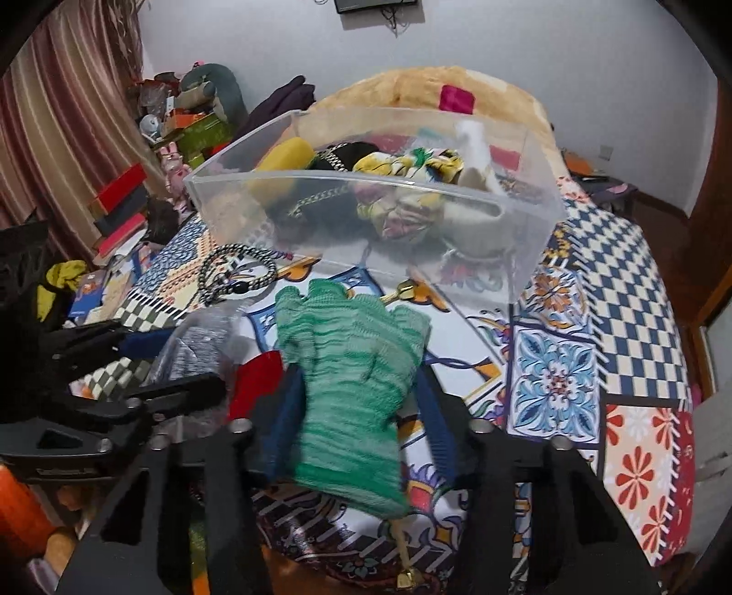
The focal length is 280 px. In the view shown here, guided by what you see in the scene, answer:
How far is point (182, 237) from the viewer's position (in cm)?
26.8

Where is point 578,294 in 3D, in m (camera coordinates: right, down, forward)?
(0.161, -0.006, 0.160)

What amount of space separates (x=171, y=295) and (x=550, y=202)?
0.28 meters

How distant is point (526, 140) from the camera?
0.620ft

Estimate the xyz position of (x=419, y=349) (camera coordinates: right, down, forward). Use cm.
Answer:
(3.0, 2.2, 13.5)

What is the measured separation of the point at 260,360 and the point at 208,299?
0.316 ft

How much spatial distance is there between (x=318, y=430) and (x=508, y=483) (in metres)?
0.07

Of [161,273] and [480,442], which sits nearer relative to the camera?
[480,442]

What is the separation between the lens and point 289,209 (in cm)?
17.2

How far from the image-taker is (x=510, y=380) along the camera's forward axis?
13.2 cm

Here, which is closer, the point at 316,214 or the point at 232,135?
the point at 316,214

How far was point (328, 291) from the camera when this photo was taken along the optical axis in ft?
0.49

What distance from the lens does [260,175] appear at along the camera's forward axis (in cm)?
15.4

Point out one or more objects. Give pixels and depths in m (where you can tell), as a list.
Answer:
- flowered cloth (389, 165): 0.195 m
- clear box (535, 229)
- green knitted glove (352, 393): 0.107 m
- patterned bed cover (572, 348): 0.137 m

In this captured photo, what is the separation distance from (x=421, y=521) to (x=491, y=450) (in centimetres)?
6.5

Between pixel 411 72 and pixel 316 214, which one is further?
pixel 411 72

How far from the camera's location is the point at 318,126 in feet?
0.87

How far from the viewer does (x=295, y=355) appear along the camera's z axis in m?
0.12
